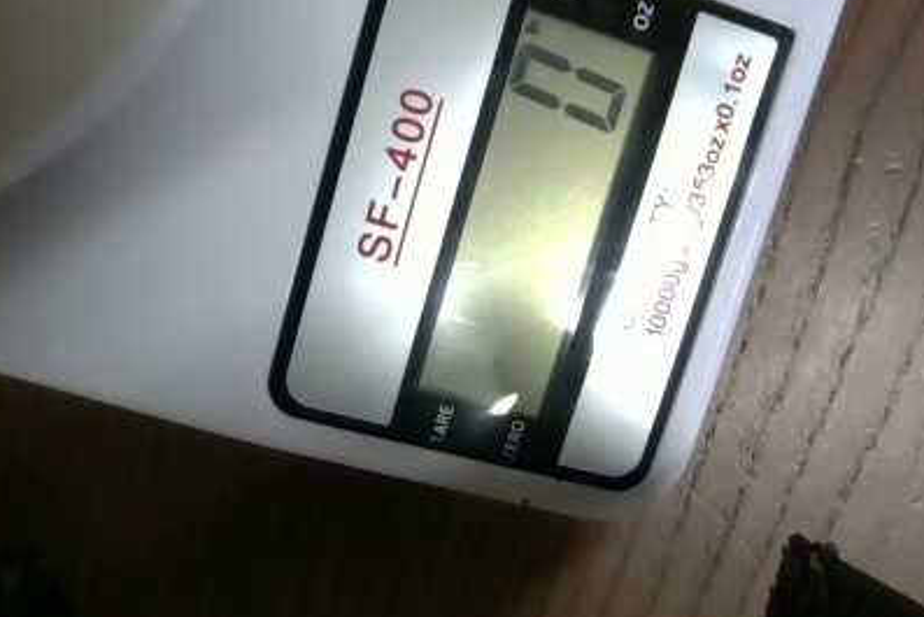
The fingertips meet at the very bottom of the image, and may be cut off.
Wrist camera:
How should I move, left or right, to get my gripper in line with the display seen at [576, 77]?
right
Work out where to send the fingers, relative to themselves, to reach the white scale seen at [380, 254].
left 5 millimetres, then up 37 millimetres, then forward 23 millimetres
How far forward is the display seen at [576, 77], measured from the fingertips along where the gripper points?
33 millimetres
